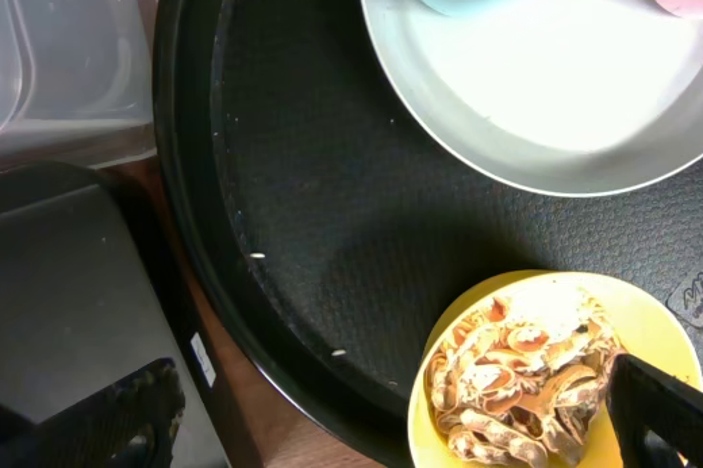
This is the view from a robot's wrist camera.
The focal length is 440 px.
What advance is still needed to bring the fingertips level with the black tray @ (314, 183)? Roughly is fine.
5 inches

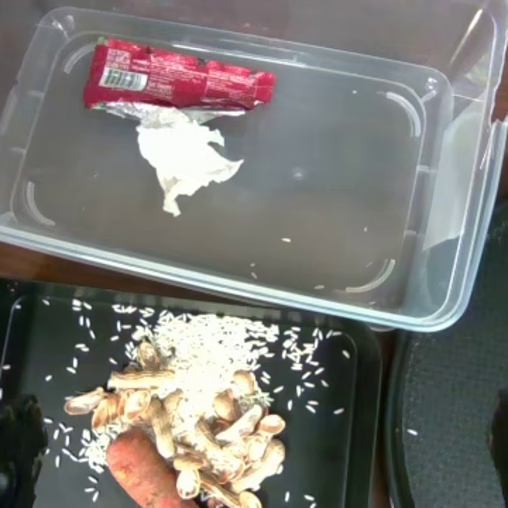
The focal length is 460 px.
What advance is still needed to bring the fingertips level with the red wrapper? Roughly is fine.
12 inches

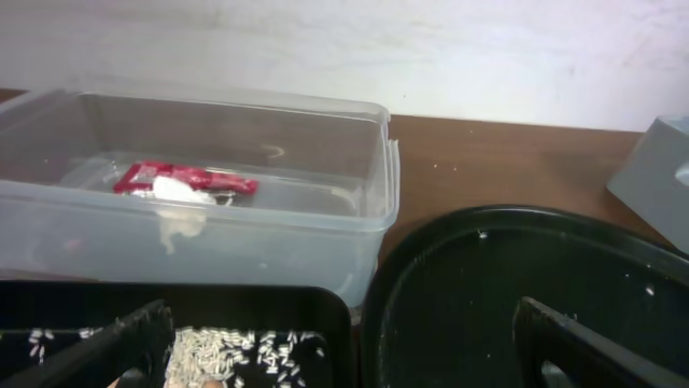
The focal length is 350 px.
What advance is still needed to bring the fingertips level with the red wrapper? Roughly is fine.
11 inches

